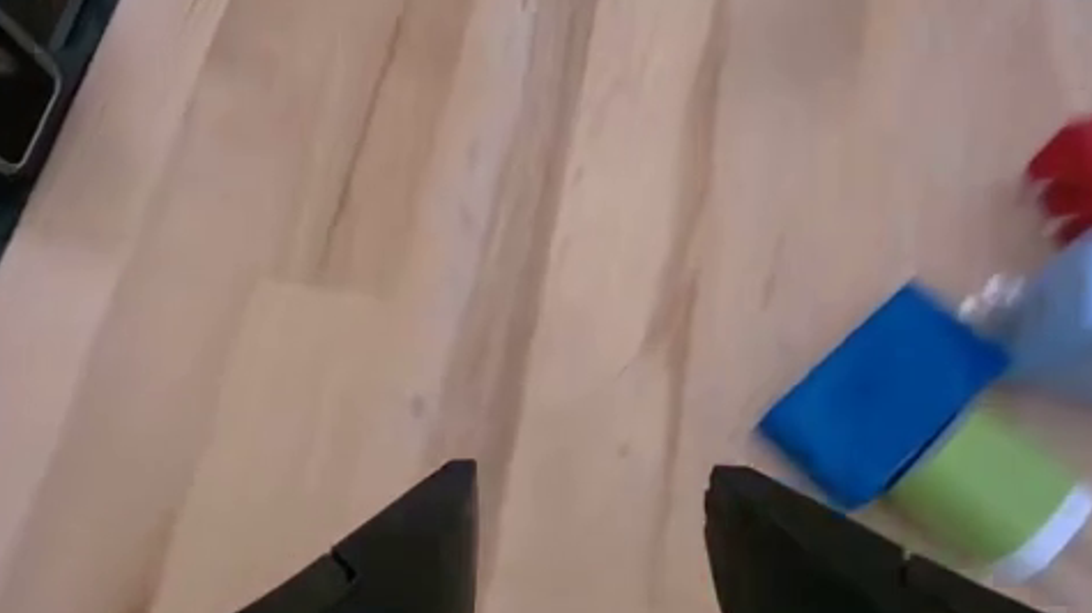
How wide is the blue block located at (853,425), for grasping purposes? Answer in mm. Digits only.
34
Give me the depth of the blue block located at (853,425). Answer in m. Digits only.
0.198
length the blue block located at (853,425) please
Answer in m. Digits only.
0.060
